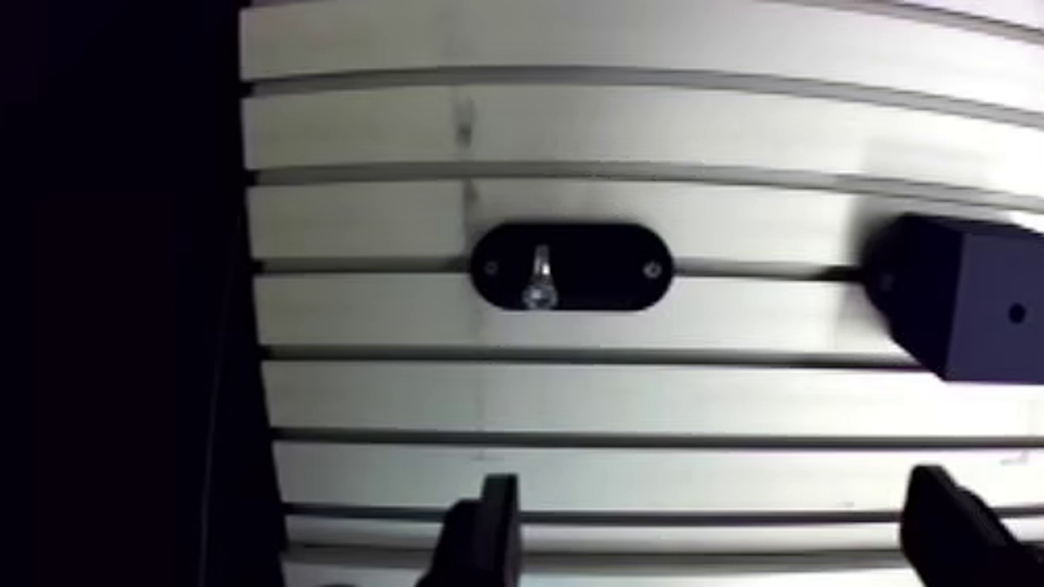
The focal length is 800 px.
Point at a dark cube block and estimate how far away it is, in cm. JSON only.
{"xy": [976, 313], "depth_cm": 35.1}
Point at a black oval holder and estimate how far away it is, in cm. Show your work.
Position in the image: (613, 269)
Opposite edges: (465, 266), (674, 266)
Size in the image = 674 - 465 = 209 px
Real size ≈ 10.7 cm
Distance from the camera = focal length × real size / size in the image = 800 × 10.7 / 209 = 41.0 cm
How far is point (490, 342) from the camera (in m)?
0.432
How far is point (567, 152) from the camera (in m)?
0.396
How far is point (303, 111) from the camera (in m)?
0.386
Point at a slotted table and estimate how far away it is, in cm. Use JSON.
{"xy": [738, 406], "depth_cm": 44.4}
